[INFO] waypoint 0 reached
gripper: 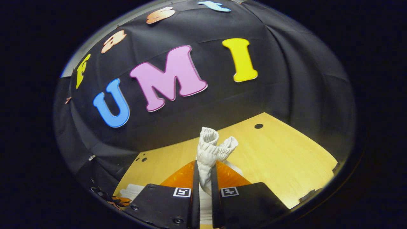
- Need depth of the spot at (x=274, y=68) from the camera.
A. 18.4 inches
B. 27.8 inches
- A
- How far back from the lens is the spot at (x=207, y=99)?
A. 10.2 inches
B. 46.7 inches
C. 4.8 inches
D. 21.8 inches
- D
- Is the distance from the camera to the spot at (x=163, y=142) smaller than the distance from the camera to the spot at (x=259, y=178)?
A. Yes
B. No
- B
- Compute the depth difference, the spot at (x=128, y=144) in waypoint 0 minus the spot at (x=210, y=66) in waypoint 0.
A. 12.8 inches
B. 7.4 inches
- B
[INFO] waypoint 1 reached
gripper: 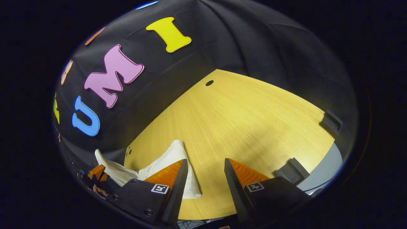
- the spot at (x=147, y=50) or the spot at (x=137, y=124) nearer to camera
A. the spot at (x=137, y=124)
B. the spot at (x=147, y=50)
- B
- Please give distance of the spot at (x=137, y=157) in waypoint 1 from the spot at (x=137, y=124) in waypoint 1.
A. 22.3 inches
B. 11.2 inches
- B
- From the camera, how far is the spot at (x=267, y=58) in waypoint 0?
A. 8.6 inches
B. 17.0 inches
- B
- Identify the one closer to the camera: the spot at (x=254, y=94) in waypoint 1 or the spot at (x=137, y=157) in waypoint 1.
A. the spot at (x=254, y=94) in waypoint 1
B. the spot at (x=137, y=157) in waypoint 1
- A
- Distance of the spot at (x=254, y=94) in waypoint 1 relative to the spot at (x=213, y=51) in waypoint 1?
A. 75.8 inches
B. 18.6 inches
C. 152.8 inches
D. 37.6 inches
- B
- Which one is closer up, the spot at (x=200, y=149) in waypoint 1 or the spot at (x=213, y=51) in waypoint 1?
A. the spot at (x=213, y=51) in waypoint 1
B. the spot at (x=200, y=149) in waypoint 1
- B
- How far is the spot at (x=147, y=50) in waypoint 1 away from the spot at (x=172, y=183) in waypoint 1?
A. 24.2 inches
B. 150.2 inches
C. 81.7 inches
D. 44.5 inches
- A
